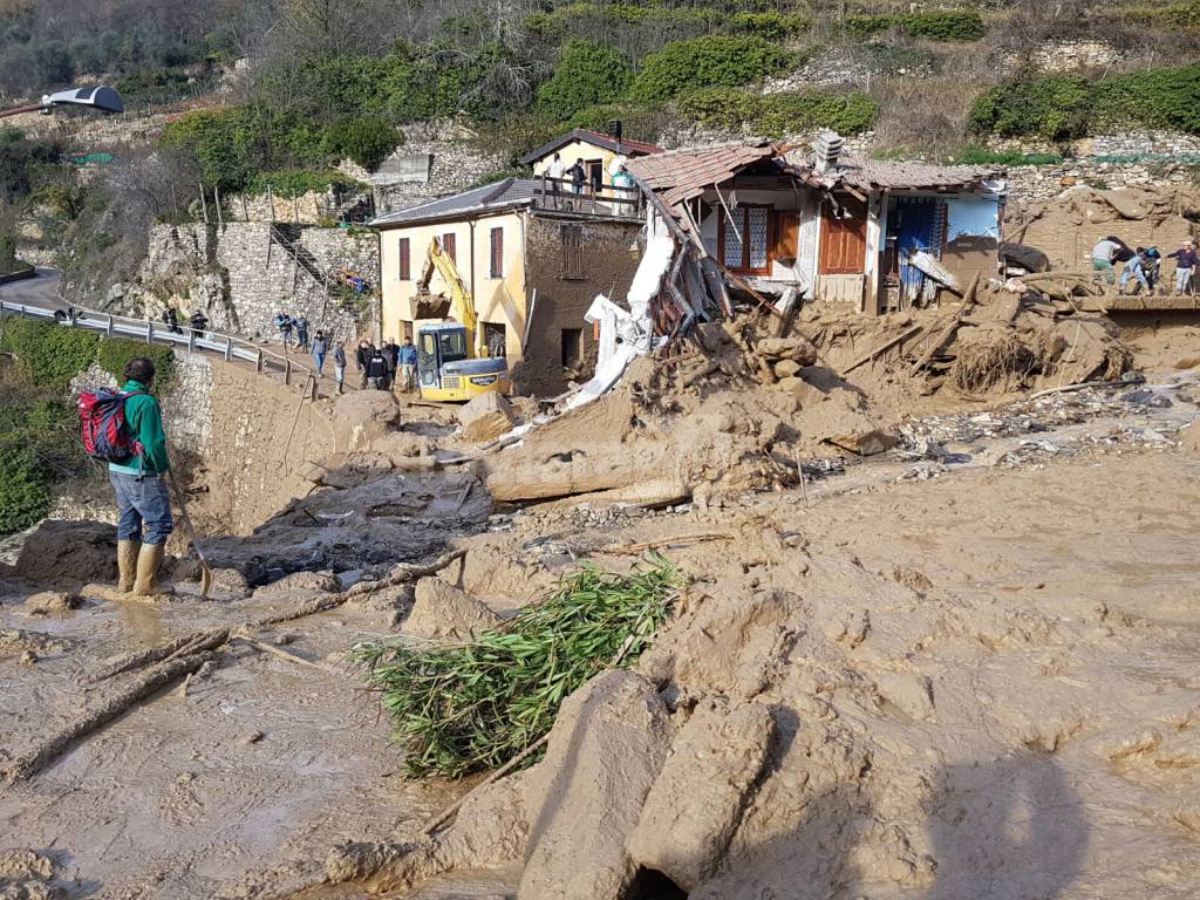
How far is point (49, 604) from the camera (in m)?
6.855
